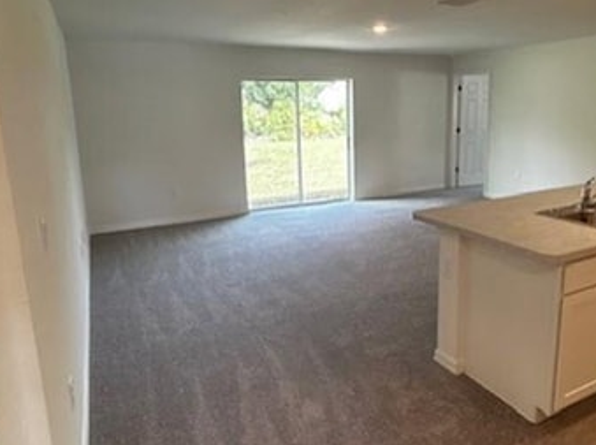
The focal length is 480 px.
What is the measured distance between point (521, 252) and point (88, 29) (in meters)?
4.51

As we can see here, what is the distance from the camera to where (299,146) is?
6.87 m

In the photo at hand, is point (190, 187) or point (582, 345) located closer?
point (582, 345)

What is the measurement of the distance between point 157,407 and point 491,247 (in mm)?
1896

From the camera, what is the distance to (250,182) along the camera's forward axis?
6.85 meters

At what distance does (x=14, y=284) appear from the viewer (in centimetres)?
131

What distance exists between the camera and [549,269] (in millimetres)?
2046

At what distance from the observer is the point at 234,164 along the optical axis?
21.4 feet

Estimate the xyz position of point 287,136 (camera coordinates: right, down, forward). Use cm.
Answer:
(-11, -122, 679)

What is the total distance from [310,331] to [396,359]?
2.16 ft

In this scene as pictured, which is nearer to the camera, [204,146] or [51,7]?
[51,7]

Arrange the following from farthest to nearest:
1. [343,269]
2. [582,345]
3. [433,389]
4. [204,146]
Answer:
1. [204,146]
2. [343,269]
3. [433,389]
4. [582,345]

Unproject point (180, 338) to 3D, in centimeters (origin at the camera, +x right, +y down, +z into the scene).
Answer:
(-74, 75, 336)

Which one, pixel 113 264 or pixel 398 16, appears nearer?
pixel 398 16

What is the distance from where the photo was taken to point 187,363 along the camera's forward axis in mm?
3049

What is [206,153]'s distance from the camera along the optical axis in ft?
20.8

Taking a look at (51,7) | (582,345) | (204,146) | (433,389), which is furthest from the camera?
(204,146)

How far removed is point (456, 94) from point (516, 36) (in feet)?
8.10

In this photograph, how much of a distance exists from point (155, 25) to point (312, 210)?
3089 mm

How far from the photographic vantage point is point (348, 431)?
2.33 meters

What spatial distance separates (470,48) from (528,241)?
526cm

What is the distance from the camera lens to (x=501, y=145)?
674cm

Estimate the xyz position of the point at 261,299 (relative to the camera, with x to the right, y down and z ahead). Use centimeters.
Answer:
(-26, 59, 388)
